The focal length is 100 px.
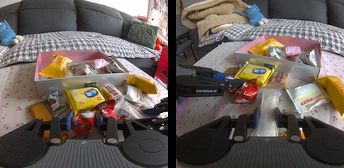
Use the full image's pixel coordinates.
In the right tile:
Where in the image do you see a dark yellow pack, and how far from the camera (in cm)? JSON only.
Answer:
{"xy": [337, 94], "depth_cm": 13.8}

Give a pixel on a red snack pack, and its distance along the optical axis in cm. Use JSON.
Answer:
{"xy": [247, 93], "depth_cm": 18.2}

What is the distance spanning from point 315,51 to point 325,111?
0.153 meters

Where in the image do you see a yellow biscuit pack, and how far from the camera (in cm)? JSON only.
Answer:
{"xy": [254, 75], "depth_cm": 22.6}

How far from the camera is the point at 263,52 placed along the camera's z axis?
12.12 inches

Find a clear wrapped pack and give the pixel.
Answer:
(267, 103)

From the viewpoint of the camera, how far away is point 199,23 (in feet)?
2.122

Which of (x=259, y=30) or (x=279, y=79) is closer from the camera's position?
(x=279, y=79)

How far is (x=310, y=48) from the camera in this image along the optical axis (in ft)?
1.066

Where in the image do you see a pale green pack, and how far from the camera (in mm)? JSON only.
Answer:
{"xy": [307, 97], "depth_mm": 171}

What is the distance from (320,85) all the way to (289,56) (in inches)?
4.33

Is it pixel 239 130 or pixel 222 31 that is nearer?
pixel 239 130

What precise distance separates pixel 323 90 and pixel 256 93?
0.475ft

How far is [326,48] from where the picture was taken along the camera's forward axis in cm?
31.1

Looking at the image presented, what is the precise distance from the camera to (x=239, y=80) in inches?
7.69

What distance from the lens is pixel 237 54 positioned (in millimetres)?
286

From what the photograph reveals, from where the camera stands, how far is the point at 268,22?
643 millimetres

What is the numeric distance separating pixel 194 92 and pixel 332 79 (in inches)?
9.77

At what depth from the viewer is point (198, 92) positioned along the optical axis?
0.388ft

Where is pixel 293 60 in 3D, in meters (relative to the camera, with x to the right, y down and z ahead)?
(0.085, -0.061, 0.230)

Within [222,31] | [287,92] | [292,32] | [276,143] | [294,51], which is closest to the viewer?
[276,143]

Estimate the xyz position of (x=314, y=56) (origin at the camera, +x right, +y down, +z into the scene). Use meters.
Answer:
(0.133, -0.069, 0.203)
